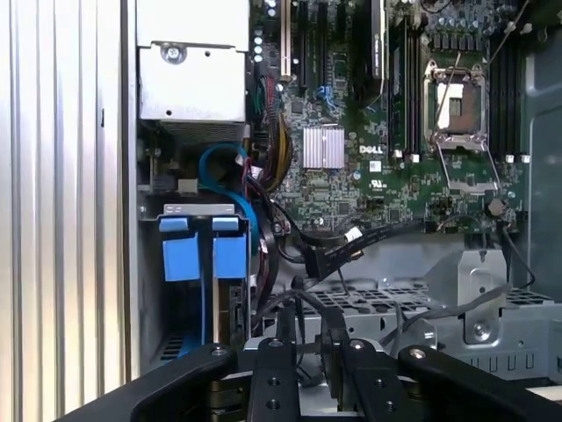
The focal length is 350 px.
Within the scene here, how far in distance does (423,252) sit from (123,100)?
343mm

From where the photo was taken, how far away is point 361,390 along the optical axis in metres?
0.089

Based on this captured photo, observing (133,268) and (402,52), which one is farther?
(402,52)

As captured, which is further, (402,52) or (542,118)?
(542,118)

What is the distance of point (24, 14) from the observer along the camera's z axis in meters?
0.342

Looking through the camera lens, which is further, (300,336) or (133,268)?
(300,336)

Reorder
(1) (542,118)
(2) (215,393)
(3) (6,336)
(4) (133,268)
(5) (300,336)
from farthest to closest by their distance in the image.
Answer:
(1) (542,118)
(3) (6,336)
(5) (300,336)
(4) (133,268)
(2) (215,393)

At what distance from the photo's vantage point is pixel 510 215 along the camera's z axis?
40.0 cm

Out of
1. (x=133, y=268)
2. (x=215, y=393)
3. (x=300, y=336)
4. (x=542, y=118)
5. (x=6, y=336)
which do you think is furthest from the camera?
(x=542, y=118)

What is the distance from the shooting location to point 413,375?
10.7cm

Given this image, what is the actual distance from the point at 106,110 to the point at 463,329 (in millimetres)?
408

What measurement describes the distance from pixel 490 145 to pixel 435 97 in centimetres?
8.6

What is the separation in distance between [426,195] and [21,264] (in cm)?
43.1

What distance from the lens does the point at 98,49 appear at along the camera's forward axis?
35.4cm

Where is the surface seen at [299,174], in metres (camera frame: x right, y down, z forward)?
(0.019, -0.042, 0.363)

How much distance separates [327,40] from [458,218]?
24.3 cm

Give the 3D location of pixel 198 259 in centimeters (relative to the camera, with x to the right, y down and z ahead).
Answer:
(-5.3, 2.9, 22.0)

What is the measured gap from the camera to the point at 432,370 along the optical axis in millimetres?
102

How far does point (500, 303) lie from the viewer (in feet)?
1.016

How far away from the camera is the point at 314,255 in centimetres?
35.7

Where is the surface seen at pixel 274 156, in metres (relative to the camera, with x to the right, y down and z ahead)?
(-0.006, -0.048, 0.291)

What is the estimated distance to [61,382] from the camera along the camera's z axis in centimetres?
35.5

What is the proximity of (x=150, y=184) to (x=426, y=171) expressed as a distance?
294 millimetres
